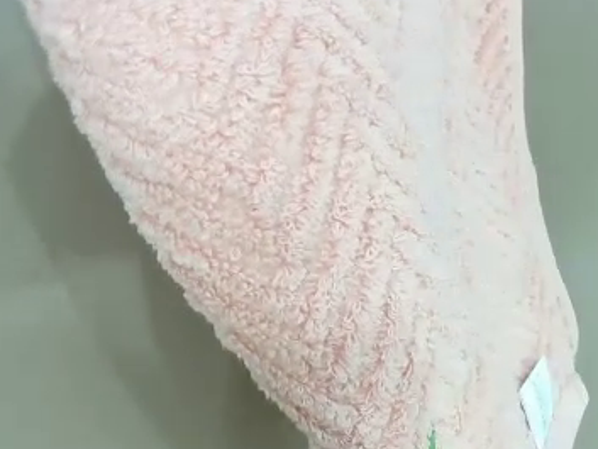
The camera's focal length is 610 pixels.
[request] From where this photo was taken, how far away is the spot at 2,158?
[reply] ~19.6 centimeters
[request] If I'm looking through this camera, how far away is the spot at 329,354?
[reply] ~12.2 centimeters
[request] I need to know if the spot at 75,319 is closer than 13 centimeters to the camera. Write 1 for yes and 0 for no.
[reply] 0
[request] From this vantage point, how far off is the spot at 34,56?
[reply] ~19.7 centimeters
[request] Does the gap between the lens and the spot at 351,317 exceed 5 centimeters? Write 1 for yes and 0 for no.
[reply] 1
